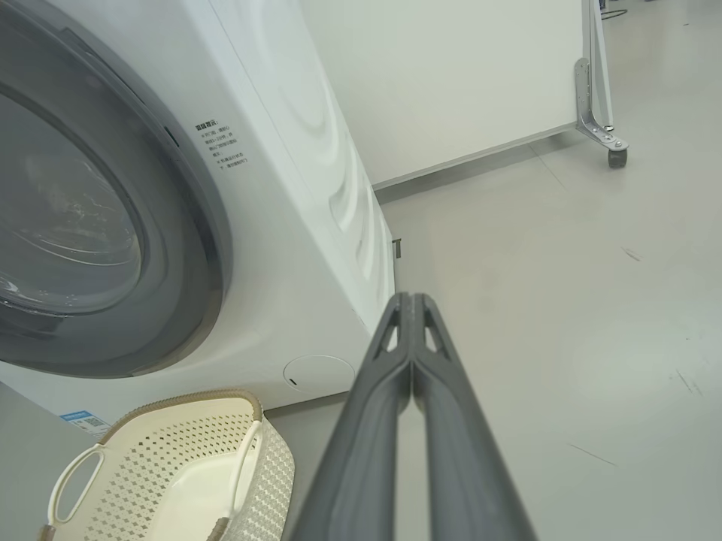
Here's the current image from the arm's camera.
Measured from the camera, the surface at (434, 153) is forty inches away.
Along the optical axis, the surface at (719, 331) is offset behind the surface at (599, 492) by three inches.
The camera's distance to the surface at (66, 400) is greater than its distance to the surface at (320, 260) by seven inches.
